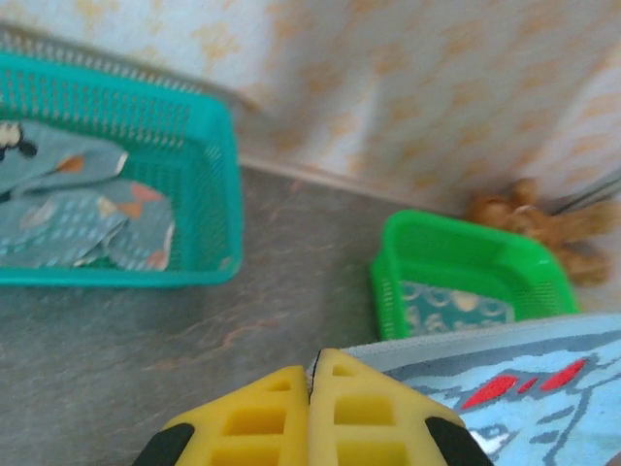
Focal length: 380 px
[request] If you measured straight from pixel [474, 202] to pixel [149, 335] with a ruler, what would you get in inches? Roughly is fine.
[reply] 23
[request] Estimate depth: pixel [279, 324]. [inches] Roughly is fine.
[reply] 20
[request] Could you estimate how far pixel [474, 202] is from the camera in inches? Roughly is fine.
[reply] 28
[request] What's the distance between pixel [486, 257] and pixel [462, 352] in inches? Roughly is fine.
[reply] 25
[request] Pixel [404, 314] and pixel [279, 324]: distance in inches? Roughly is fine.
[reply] 6
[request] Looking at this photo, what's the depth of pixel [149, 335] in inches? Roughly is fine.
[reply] 17
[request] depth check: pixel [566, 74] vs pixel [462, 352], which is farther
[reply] pixel [566, 74]
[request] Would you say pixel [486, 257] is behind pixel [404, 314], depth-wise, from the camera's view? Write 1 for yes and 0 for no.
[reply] 1
